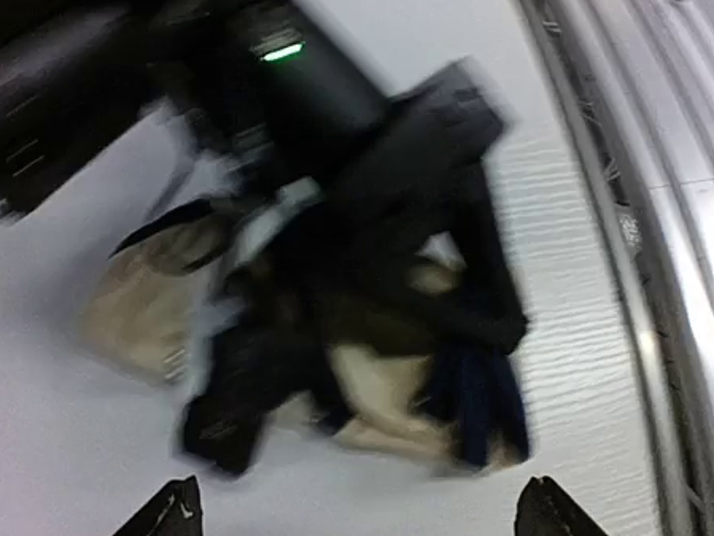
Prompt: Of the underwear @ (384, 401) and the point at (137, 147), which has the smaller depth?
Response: underwear @ (384, 401)

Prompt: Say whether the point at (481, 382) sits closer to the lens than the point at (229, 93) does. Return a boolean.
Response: False

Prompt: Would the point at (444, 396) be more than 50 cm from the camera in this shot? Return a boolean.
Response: False

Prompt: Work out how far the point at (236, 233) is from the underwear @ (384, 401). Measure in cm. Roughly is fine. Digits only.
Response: 9

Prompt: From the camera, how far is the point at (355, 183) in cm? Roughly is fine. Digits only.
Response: 15

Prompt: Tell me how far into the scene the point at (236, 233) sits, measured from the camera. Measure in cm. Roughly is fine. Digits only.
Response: 23

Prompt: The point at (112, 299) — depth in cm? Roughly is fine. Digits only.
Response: 24

